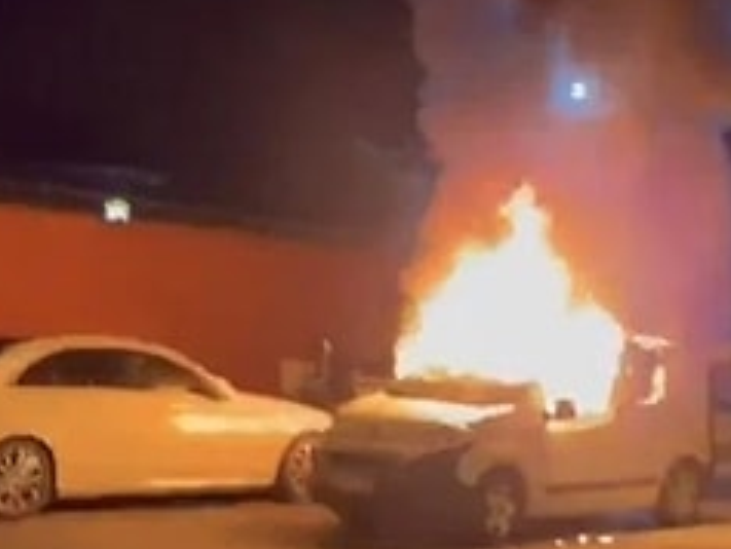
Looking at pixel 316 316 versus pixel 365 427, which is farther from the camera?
pixel 316 316

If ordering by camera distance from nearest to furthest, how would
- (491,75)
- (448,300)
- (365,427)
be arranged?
1. (365,427)
2. (448,300)
3. (491,75)

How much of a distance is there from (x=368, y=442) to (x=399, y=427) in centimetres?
27

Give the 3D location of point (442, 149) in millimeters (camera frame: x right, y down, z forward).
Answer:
(998, -1616, 30236)

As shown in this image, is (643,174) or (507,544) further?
(643,174)

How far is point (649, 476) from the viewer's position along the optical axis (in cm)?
1990

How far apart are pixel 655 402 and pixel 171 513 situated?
13.8 feet

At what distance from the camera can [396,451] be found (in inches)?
697

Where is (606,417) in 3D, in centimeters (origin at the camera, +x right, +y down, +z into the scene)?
(200, 119, 1936)

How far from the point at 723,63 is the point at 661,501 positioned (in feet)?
44.7

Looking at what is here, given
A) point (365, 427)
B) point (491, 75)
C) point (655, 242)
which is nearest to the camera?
point (365, 427)

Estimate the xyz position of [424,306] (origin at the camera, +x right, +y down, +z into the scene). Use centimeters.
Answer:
(62, 34, 2483)

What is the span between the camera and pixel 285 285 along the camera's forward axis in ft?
87.9

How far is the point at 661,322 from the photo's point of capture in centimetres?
3719

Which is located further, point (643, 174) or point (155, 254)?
point (643, 174)

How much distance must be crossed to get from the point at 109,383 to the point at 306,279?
26.0 ft

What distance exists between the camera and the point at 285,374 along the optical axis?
26573mm

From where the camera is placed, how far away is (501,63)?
28.8m

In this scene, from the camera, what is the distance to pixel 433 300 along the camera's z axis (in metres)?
24.4

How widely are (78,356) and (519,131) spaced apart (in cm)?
1138

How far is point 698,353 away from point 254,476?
410 centimetres

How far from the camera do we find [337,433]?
59.7ft

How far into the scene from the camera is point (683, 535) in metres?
19.6
